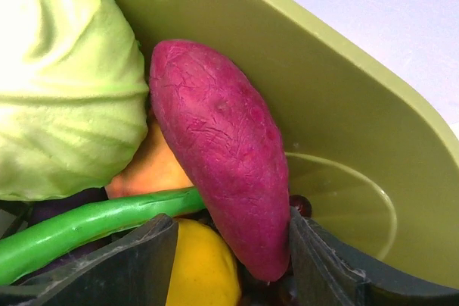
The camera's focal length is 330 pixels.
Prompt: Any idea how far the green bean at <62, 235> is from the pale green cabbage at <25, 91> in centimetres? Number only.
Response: 6.8

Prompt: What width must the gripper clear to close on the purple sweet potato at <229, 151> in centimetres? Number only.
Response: 4.3

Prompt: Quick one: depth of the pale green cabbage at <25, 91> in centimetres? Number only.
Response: 9.7

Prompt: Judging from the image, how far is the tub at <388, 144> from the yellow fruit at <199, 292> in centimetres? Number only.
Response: 10.7

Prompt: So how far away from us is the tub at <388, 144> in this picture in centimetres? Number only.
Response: 14.1

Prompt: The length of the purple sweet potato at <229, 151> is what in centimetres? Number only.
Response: 9.9

